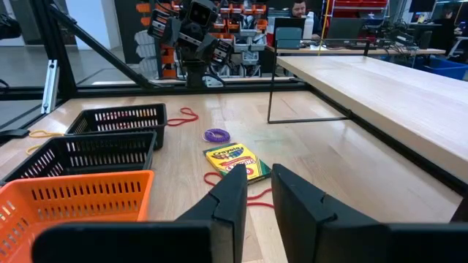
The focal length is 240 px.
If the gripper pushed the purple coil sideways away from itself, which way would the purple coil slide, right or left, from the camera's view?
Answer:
Left.
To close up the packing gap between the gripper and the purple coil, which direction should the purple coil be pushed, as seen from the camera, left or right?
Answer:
Right.
